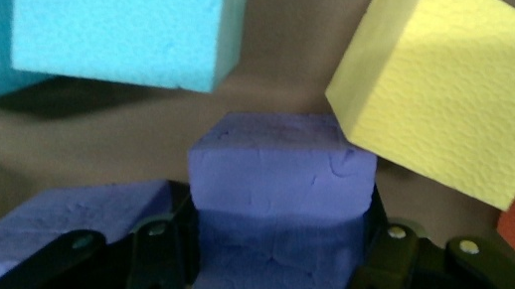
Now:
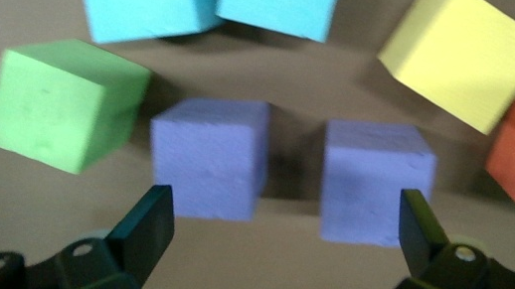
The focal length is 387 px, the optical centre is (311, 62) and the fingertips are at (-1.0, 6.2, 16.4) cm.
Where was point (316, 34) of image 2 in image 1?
[202, 80]
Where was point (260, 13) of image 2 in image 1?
[91, 55]
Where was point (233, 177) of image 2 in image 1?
out of view
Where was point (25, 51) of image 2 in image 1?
out of view
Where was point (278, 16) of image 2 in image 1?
[126, 57]
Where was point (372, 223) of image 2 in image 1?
out of view
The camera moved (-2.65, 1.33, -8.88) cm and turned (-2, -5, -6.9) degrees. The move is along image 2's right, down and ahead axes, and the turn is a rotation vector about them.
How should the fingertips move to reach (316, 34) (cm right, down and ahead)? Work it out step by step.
Same point in image 1: (202, 80)
Lens distortion: small
With the camera's turn undone = (202, 80) rotated by (2, 5, 6.9) degrees = (237, 55)
Shift in x = 237 - 316 = -79 px
Pixels from centre = 237 - 311 = -74 px
Depth = (focal length · move right - pixels from centre · move ahead) / shift = (387 · (-2.65) - (-74) · (-8.88)) / (-79) = (-1025.55 - 657.12) / (-79) = -1682.67 / (-79) = 21.3 cm
Right of the camera = (x - centre x) · depth / focal length = (316 - 311) · 21.3 / 387 = 0.3 cm
Down from the camera = (y - centre y) · depth / focal length = (34 - 62) · 21.3 / 387 = -1.5 cm
Offset = (right, down, depth) - fingertips = (0.3, -1.5, 21.3) - (-1.0, 6.2, 16.4) = (1.3, -7.7, 4.9) cm
Between the fingers? no
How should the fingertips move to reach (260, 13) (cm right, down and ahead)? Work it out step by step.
Same point in image 1: (91, 55)
Lens distortion: small
With the camera's turn undone = (91, 55) rotated by (2, 5, 6.9) degrees = (136, 19)
Shift in x = 136 - 260 = -124 px
Pixels from centre = 136 - 311 = -175 px
Depth = (focal length · move right - pixels from centre · move ahead) / shift = (387 · (-2.65) - (-175) · (-8.88)) / (-124) = (-1025.55 - 1554) / (-124) = -2579.55 / (-124) = 20.8 cm
Right of the camera = (x - centre x) · depth / focal length = (260 - 311) · 20.8 / 387 = -2.7 cm
Down from the camera = (y - centre y) · depth / focal length = (13 - 62) · 20.8 / 387 = -2.6 cm
Offset = (right, down, depth) - fingertips = (-2.7, -2.6, 20.8) - (-1.0, 6.2, 16.4) = (-1.7, -8.8, 4.4) cm
Between the fingers? no
